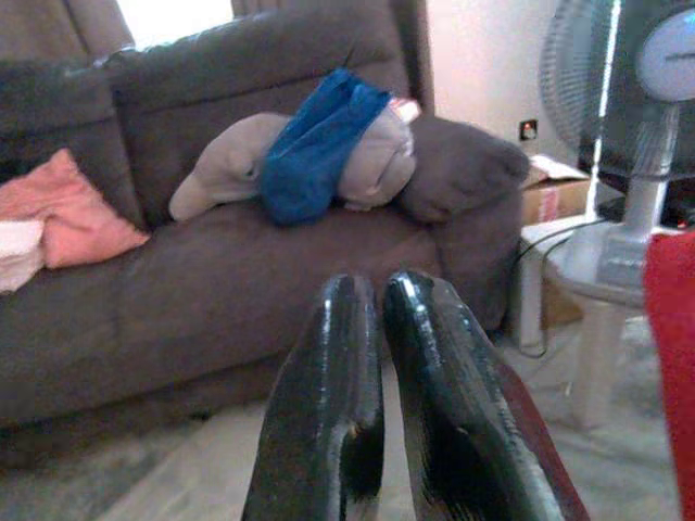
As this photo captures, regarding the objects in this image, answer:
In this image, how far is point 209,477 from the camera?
98.4 cm

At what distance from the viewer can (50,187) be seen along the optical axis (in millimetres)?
1074

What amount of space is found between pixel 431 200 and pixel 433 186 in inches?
1.21

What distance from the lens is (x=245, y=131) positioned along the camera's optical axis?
1.159 metres

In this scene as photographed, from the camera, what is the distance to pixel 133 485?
0.995 m

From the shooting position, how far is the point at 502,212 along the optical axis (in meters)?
0.978

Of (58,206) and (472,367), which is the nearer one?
(472,367)

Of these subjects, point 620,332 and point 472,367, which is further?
point 620,332

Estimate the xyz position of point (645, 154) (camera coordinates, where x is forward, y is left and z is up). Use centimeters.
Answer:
(67.5, -45.9, 16.4)

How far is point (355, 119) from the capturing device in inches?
38.24

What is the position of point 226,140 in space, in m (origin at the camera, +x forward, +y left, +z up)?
(1.160, 0.327, 0.318)

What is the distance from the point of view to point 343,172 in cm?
99.4

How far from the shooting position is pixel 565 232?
99.1cm

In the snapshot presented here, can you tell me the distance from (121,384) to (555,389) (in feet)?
3.238

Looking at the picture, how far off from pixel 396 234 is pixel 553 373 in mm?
539

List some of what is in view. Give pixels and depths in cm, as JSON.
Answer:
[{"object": "dark grey cushion", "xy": [462, 163], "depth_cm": 92.1}, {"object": "beige pillow", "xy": [229, 163], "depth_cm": 115.6}, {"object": "blue bag", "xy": [316, 147], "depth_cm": 96.6}, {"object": "pink cushion", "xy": [60, 212], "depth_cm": 104.1}]

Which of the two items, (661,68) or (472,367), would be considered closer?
(472,367)

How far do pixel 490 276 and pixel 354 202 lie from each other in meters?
0.370
